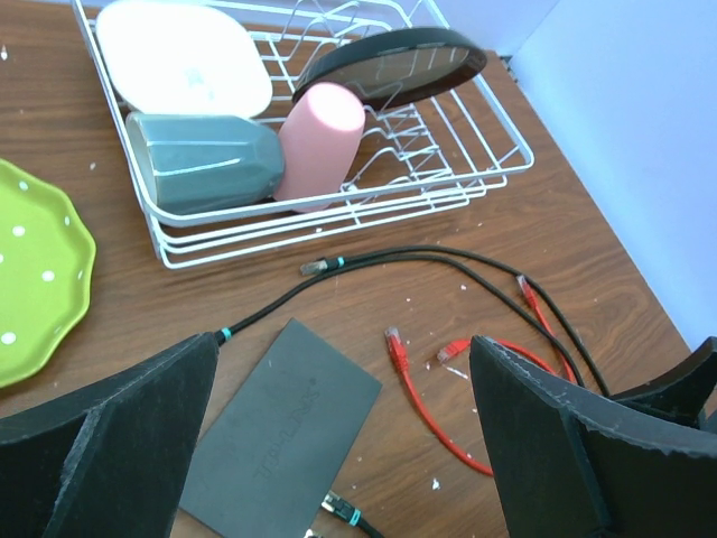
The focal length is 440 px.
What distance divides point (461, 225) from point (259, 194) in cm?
28.0

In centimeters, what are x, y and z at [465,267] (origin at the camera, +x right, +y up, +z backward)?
(11.8, 0.6, -51.9)

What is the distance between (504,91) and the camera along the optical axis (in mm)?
768

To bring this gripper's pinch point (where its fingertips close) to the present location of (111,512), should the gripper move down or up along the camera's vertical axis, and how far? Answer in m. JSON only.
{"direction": "down", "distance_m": 0.023}

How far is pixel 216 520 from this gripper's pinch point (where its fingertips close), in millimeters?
214

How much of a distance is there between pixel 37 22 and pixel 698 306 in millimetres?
939

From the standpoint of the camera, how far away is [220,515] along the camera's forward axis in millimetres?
286

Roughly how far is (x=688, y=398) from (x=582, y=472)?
9.54 inches

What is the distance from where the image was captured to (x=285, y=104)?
0.504 meters

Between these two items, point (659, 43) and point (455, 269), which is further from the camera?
point (659, 43)

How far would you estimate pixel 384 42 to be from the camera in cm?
35.8

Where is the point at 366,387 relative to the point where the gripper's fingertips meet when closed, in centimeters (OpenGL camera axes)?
(0.9, -7.4, -22.6)

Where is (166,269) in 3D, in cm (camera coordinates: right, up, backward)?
(-17.0, 0.3, -37.0)

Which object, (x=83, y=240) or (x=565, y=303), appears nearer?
(x=83, y=240)

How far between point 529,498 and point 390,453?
0.307 metres

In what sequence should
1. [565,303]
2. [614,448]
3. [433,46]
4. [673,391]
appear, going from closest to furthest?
[614,448], [673,391], [433,46], [565,303]

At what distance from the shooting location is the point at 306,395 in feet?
1.144

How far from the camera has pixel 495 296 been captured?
526mm

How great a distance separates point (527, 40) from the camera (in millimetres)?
836

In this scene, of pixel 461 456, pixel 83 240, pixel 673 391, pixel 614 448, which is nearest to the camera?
pixel 614 448

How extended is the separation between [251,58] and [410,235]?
251mm

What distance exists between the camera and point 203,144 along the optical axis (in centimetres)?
32.8

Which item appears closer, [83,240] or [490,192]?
[83,240]

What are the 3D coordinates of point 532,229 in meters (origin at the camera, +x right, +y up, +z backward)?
(0.237, 0.062, -0.619)

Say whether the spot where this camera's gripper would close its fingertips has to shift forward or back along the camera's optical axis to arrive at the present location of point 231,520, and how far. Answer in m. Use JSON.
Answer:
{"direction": "forward", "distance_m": 0.140}

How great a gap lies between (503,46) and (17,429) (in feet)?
3.084

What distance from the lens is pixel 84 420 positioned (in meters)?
0.078
